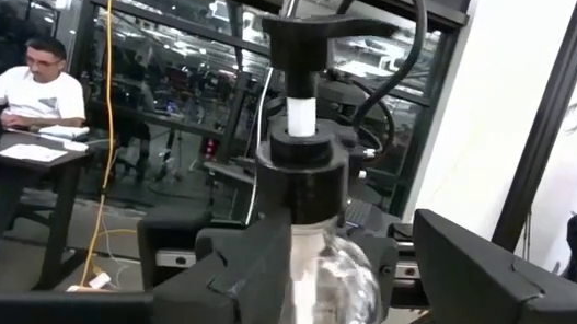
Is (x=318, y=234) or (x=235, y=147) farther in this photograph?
(x=235, y=147)

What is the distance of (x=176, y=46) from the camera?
323.3cm

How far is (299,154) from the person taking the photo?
0.425ft

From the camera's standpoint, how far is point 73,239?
2.539m

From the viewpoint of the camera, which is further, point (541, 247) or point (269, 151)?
point (541, 247)

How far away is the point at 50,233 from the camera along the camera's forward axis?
6.675ft

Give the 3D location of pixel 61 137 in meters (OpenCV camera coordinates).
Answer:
(-1.247, -0.137, 2.039)

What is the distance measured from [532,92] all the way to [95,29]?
3588 millimetres

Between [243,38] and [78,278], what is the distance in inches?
90.12

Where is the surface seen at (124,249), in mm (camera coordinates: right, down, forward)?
(-1160, 618, 2604)

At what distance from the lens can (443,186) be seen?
3.117 meters

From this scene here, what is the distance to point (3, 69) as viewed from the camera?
3.012 metres

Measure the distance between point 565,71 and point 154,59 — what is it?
322.4cm

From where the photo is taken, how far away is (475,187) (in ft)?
9.475

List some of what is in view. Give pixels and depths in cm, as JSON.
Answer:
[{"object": "black pump", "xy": [313, 38], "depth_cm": 11.9}]

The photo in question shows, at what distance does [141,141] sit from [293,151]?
3.458 meters

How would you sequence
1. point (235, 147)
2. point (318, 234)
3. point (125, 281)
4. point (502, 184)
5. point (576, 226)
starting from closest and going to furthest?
point (318, 234)
point (576, 226)
point (235, 147)
point (125, 281)
point (502, 184)

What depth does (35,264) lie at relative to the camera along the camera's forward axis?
223.1 cm
